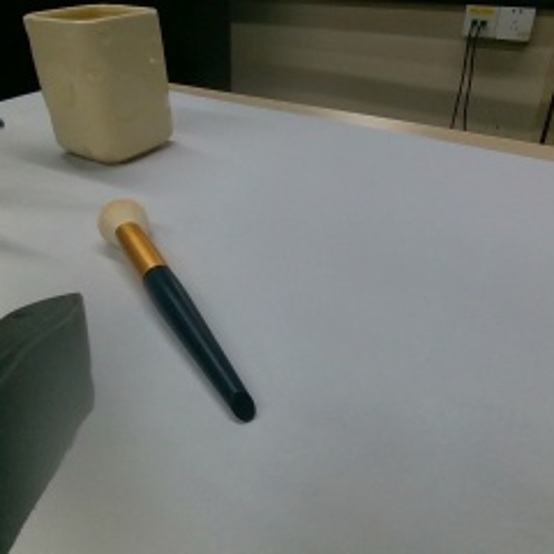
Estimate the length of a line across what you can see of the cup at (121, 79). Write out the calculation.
True size ≈ 9.8 cm
Edges: (43, 93), (166, 72)
Size in the image = √((166 - 43)² + (93 - 72)²) = 125 px
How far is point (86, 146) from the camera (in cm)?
40.5
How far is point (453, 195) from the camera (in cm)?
35.2
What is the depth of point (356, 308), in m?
0.247
